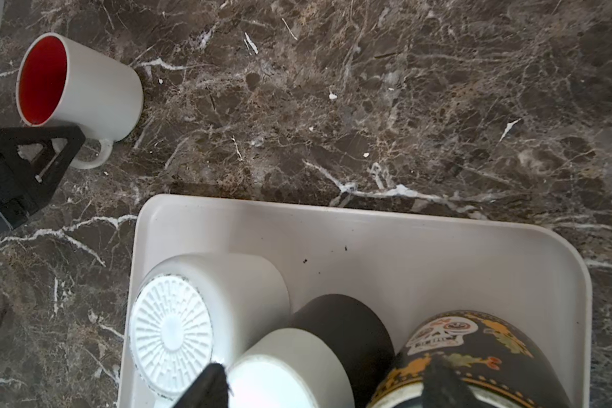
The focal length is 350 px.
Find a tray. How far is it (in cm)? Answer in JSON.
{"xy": [421, 265], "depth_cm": 24.8}
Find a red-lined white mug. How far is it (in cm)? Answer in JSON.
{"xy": [78, 88], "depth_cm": 31.6}
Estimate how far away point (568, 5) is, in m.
0.230
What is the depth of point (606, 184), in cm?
21.2
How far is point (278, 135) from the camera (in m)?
0.311
